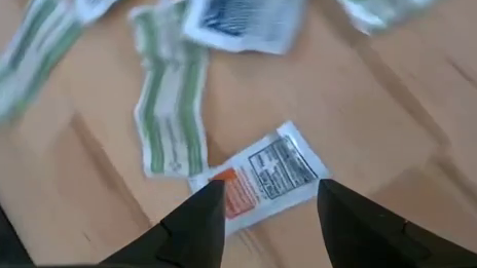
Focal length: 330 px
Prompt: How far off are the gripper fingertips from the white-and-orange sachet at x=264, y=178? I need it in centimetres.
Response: It measures 3.3 centimetres.

